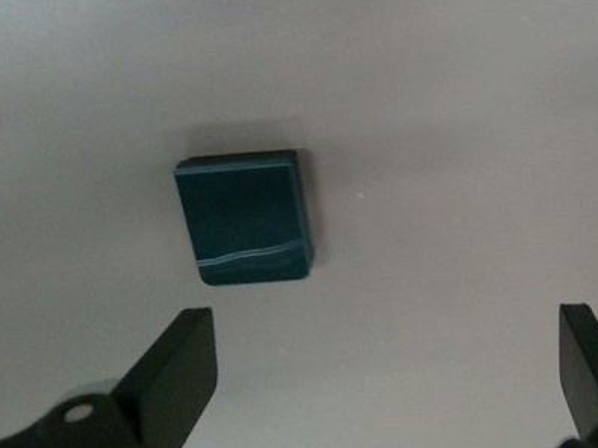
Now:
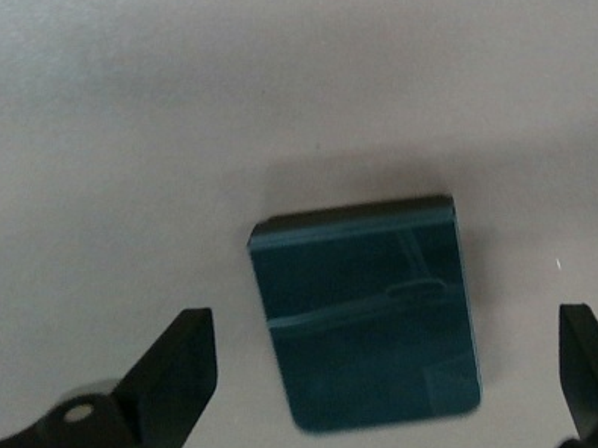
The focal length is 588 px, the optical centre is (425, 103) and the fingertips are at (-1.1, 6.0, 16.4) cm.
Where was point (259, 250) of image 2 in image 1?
[182, 174]
